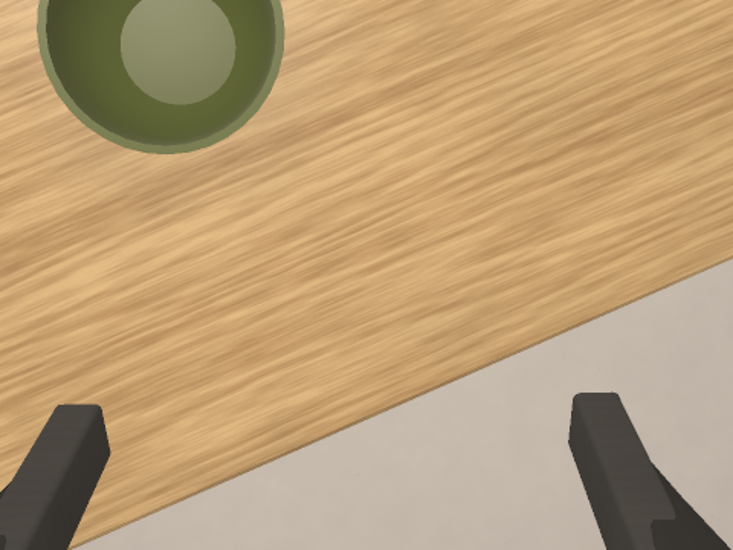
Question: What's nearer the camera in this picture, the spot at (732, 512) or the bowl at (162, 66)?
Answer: The bowl at (162, 66) is nearer.

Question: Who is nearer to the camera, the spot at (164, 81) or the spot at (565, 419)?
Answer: The spot at (164, 81) is closer.

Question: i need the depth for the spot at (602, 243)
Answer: Roughly 31.7 cm.

